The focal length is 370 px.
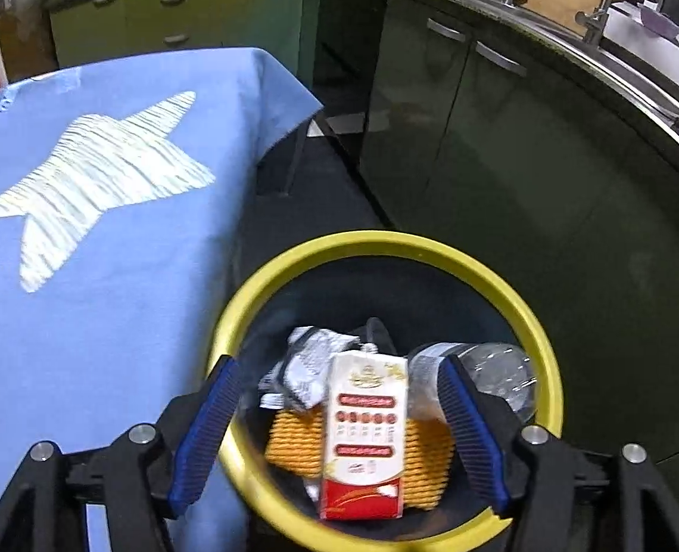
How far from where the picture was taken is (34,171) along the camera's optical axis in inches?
9.20

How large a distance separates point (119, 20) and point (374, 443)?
1.96 m

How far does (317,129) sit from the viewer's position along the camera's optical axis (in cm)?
166.4

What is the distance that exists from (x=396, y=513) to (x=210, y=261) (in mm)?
188

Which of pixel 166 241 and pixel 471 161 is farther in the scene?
pixel 471 161

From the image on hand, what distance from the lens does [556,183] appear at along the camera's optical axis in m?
0.58

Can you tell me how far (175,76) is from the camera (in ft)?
1.10

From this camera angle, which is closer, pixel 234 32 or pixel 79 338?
pixel 79 338

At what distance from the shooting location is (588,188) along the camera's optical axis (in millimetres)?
515

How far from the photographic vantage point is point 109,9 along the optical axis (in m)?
1.12

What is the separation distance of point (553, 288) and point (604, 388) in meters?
0.23

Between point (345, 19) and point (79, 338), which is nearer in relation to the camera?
point (79, 338)

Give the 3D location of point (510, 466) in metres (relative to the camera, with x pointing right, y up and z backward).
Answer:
(0.038, -0.042, -0.067)

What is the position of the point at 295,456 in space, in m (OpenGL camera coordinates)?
(-0.031, -0.128, -0.237)

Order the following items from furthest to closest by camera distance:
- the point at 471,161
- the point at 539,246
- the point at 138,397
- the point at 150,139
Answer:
the point at 471,161 → the point at 539,246 → the point at 150,139 → the point at 138,397

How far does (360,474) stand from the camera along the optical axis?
0.657 ft

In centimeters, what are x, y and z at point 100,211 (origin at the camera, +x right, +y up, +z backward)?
(-16.5, 4.4, -21.3)

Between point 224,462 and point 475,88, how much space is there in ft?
2.70

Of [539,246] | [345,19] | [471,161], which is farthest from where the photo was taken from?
[345,19]

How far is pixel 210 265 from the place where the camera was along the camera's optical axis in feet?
0.65

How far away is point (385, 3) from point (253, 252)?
90.4cm

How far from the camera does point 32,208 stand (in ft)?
0.68

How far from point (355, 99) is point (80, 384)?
1347 mm
